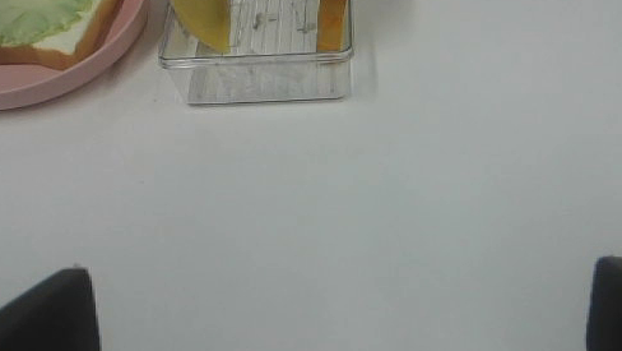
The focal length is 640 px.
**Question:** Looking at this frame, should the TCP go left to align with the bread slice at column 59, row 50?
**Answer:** yes

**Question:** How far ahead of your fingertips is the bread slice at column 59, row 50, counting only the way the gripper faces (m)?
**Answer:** Along where the gripper points, the separation between its tips and the bread slice at column 59, row 50 is 0.372m.

